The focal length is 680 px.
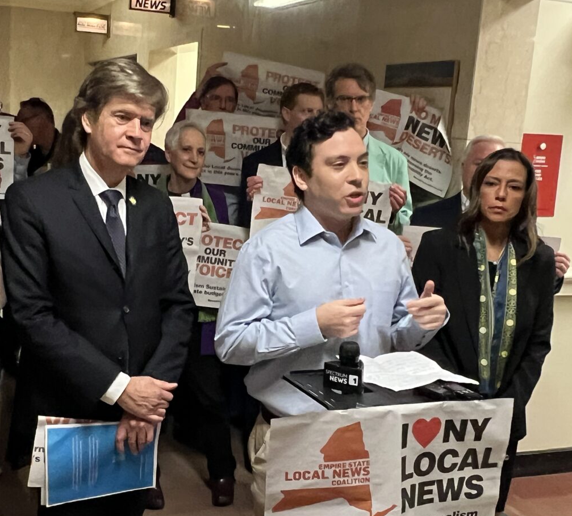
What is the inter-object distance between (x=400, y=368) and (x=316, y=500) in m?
0.40

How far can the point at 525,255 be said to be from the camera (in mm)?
2406

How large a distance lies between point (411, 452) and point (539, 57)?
8.21 feet

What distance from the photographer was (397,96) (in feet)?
11.7

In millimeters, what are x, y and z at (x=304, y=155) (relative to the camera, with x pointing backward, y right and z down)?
(-2012, 53, -302)

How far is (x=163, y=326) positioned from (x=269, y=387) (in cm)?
38

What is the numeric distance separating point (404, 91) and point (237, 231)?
138cm

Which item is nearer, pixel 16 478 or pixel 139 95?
pixel 139 95

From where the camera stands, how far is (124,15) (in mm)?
3322

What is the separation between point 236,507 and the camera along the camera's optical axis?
10.4 ft

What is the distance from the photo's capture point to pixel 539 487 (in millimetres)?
3659

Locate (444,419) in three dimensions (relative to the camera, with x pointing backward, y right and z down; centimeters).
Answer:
(-174, 40, 41)

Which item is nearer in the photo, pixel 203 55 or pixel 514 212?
pixel 514 212

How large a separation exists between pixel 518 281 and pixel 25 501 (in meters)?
2.31

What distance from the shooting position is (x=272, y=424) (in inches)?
64.4

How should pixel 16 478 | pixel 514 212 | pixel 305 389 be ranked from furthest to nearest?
pixel 16 478
pixel 514 212
pixel 305 389

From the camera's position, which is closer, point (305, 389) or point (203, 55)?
point (305, 389)

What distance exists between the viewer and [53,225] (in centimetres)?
183

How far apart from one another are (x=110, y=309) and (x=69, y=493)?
524 mm

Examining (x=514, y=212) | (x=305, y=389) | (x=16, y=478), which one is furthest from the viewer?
(x=16, y=478)

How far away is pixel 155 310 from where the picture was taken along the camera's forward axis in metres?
2.02

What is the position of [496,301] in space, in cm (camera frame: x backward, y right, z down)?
(-241, 74, 15)

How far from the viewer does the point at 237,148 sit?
332 centimetres
